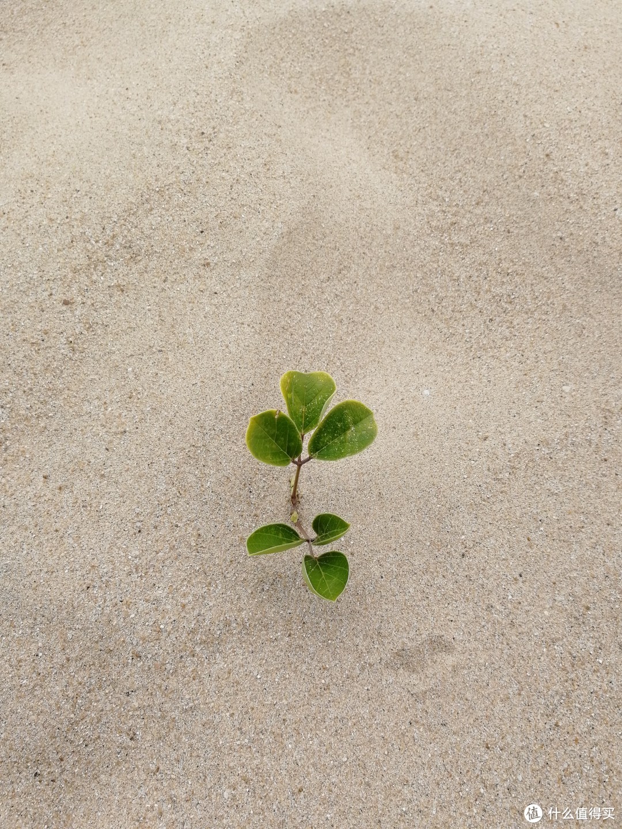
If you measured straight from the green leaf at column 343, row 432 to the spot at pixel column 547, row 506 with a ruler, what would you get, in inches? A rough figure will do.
8
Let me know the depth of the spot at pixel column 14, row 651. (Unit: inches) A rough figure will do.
21
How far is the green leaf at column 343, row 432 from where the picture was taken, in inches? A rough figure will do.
20
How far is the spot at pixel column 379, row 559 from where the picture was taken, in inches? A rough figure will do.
22
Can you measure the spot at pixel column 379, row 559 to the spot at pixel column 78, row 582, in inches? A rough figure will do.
9
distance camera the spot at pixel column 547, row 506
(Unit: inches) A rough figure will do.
23
